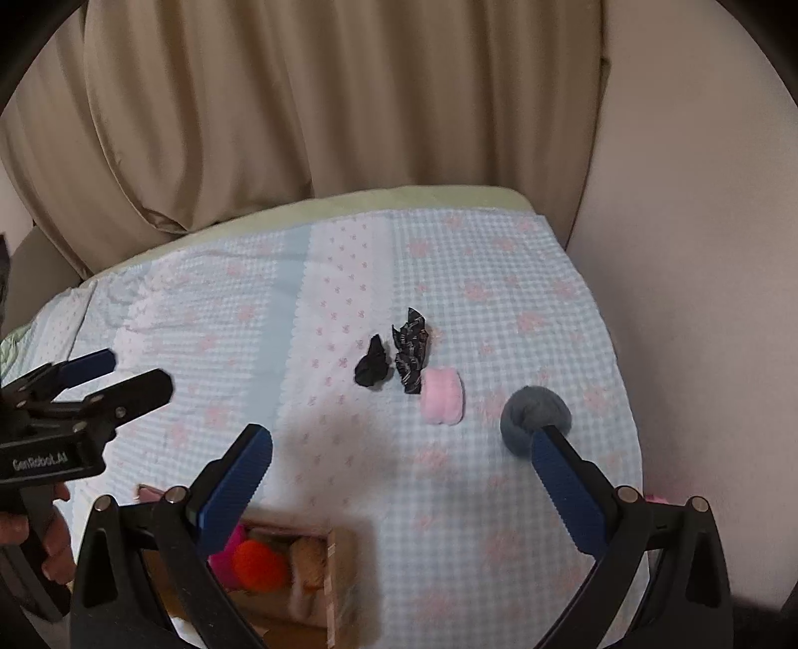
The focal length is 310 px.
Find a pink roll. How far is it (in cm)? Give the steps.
Position in the image: (442, 396)
Opposite edges: (441, 423), (443, 367)
Size in the image = √((443 - 441)² + (423 - 367)²) = 56 px
Real size ≈ 7.5 cm
Distance = focal length · real size / size in the image = 310 · 7.5 / 56 = 41.5 cm
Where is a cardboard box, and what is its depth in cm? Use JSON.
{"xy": [339, 574], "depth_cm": 24.5}
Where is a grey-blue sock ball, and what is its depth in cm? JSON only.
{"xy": [535, 417], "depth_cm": 32.6}
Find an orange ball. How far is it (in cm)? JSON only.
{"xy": [260, 567], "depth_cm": 25.5}
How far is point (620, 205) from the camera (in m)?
0.485
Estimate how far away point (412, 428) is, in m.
0.402
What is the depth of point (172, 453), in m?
0.397
